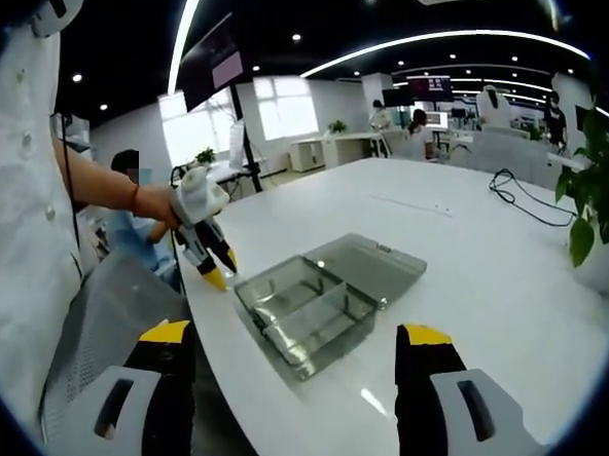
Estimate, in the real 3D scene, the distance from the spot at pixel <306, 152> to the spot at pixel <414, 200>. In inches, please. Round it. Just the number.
182
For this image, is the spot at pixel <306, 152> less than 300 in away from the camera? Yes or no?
Yes.
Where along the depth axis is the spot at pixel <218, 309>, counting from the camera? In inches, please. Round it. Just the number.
12
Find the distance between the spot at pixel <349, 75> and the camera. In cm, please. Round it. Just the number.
515
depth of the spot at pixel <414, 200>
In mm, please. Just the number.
570
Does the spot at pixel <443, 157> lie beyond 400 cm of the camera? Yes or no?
No.
